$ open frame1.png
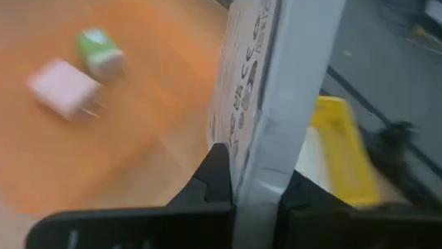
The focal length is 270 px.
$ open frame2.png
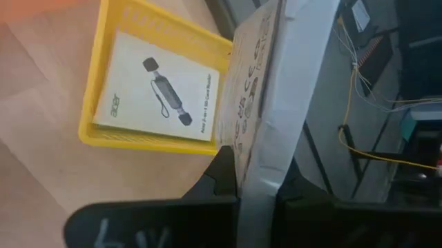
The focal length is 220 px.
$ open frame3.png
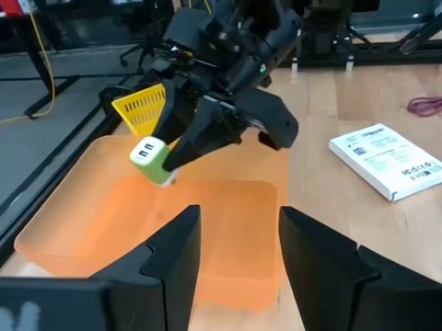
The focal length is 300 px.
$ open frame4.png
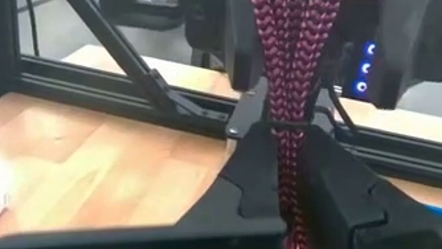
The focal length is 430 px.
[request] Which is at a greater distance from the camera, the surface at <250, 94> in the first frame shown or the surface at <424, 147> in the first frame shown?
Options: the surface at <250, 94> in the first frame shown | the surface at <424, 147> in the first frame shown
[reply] the surface at <424, 147> in the first frame shown
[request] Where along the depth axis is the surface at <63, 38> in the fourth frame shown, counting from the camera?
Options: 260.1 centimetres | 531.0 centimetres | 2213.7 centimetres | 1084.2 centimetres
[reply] 260.1 centimetres
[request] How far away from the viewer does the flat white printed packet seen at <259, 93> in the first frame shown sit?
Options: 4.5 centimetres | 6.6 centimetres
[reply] 6.6 centimetres
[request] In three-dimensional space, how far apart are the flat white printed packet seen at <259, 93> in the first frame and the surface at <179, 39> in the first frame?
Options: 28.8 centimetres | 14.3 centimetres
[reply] 28.8 centimetres
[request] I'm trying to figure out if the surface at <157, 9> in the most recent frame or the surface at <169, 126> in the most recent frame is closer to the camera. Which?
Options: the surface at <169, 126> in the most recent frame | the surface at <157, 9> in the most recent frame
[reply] the surface at <157, 9> in the most recent frame
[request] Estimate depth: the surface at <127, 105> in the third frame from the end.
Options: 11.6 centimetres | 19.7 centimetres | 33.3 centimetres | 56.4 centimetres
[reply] 19.7 centimetres
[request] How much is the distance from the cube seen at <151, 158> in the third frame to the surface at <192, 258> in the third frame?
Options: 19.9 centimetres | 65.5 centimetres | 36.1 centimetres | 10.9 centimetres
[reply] 19.9 centimetres
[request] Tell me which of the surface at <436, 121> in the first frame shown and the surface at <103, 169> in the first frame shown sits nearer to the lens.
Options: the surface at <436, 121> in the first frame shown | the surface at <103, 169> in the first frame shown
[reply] the surface at <103, 169> in the first frame shown
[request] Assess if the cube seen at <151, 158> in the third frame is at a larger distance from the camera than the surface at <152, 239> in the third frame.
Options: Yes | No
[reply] Yes
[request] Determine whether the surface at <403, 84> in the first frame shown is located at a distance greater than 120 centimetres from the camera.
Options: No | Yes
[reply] Yes
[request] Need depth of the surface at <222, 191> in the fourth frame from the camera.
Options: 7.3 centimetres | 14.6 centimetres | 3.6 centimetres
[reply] 7.3 centimetres
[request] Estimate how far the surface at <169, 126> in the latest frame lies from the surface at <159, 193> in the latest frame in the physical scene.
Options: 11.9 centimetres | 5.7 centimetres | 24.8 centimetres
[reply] 11.9 centimetres
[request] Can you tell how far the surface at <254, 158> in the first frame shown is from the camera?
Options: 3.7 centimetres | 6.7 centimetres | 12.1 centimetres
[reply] 6.7 centimetres
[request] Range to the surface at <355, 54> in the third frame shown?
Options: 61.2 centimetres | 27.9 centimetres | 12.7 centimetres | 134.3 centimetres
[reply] 61.2 centimetres
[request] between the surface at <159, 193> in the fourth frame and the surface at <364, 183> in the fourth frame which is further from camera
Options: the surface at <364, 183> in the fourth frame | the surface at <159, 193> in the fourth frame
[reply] the surface at <159, 193> in the fourth frame
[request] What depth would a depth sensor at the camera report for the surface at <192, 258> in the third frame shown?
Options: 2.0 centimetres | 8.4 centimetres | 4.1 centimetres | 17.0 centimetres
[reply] 8.4 centimetres
